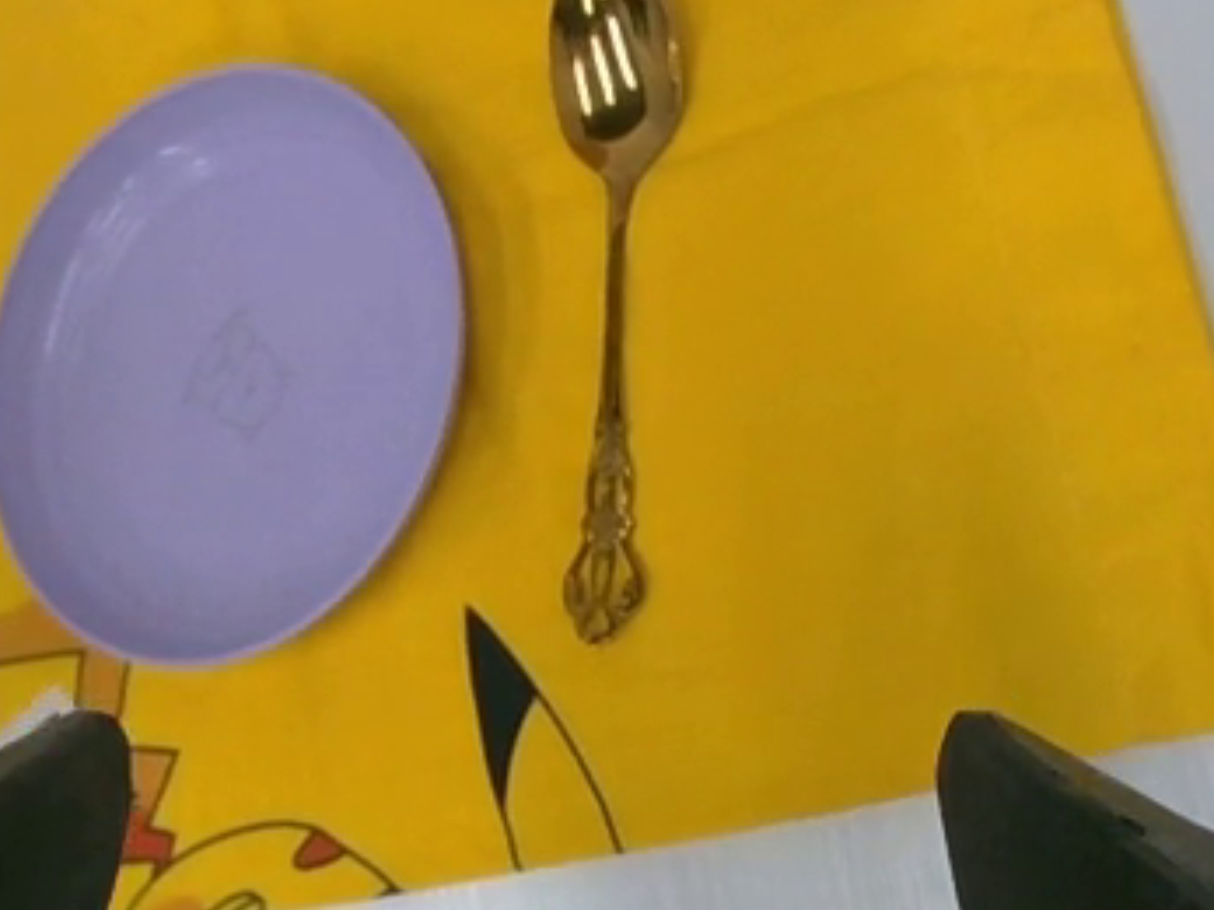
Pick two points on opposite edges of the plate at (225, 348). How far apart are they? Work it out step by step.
Physical span ≈ 19.6 cm
Edges: (204, 662), (243, 68)
Apparent span = √((243 - 204)² + (662 - 68)²) = 595 px
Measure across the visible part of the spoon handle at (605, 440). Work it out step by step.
Physical span ≈ 11.3 cm
Edges: (605, 257), (605, 638)
Apparent span = 638 - 257 = 381 px
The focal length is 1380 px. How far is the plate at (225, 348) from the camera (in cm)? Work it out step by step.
Depth = focal length · physical span / apparent span = 1380 · 19.6 / 595 = 45.5 cm
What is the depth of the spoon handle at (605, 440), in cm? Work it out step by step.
Depth = focal length · physical span / apparent span = 1380 · 11.3 / 381 = 40.9 cm
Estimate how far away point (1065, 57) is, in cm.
35.5
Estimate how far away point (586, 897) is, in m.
0.390
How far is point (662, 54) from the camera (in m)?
0.392
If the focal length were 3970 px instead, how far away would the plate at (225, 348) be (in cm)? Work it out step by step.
Depth = focal length · physical span / apparent span = 3970 · 19.6 / 595 = 130.8 cm
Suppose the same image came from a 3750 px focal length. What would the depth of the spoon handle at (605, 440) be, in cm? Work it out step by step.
Depth = focal length · physical span / apparent span = 3750 · 11.3 / 381 = 111.2 cm
